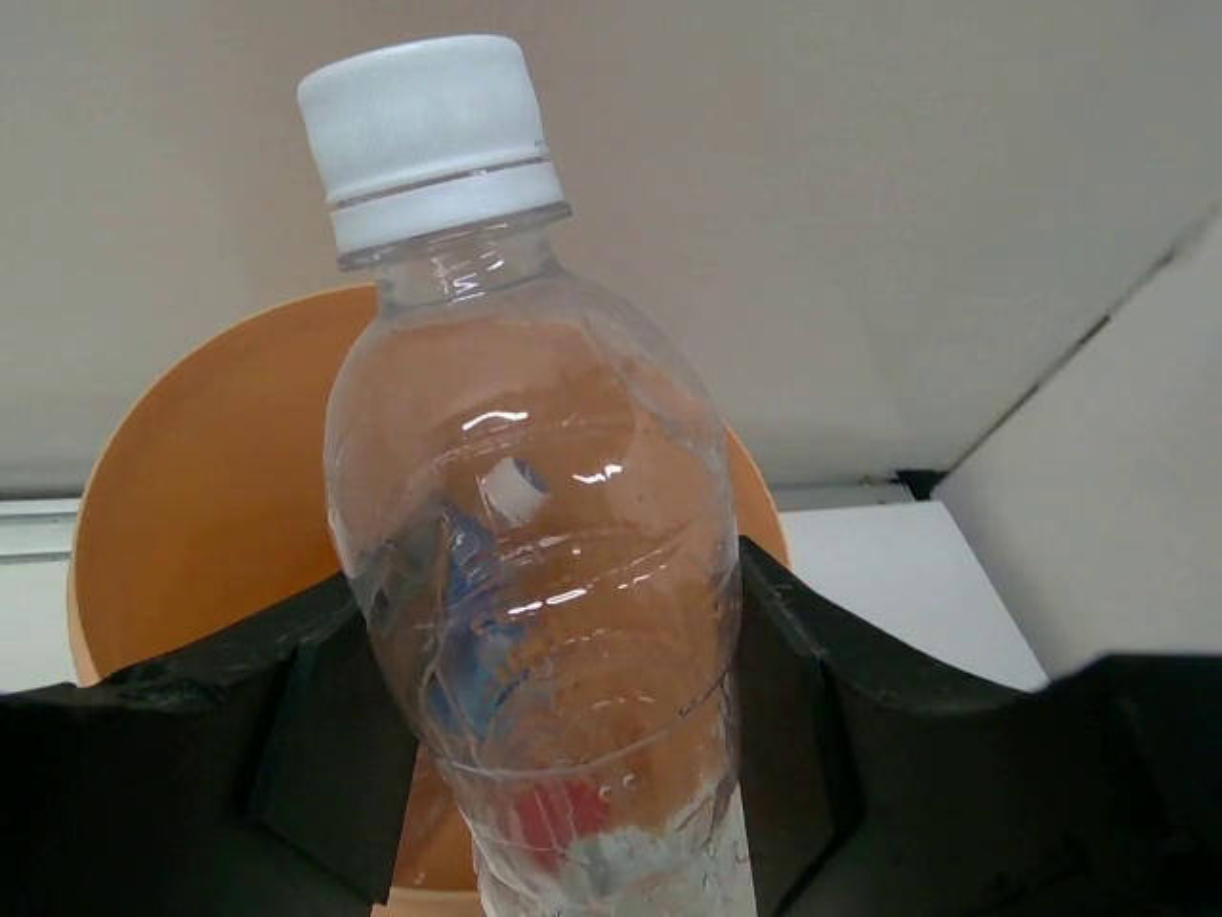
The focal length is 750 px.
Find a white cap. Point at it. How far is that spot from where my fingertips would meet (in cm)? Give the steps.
Where the fingertips would meet: pixel (580, 549), depth ≈ 14.9 cm
White cap: pixel (426, 128), depth ≈ 9.7 cm
Ahead = object depth - fingertip depth = 9.7 - 14.9 = -5.2 cm
Right of the fingertips ≈ -1.8 cm
Down from the fingertips ≈ -6.0 cm
Distance = √(ahead² + right² + down²) = √((-5.2)² + (-1.8)² + (-6.0)²) = 8.1 cm
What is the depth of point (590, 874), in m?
0.117
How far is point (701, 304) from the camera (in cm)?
47.0
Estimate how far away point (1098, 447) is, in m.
0.588
